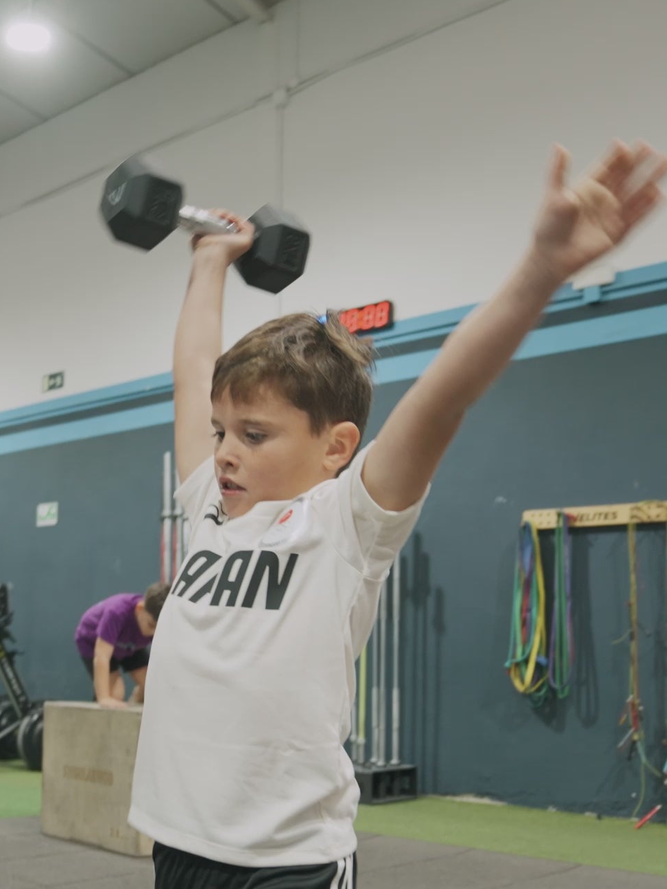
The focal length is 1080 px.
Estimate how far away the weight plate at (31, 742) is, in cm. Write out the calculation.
Edge pixels: (37, 706), (35, 771)
Actual size ≈ 37.0 cm
Size in pixels = √((37 − 35)² + (771 − 706)²) = 65 px
Distance from the camera = focal length × actual size / size in pixels = 1080 × 37.0 / 65 = 614.8 cm
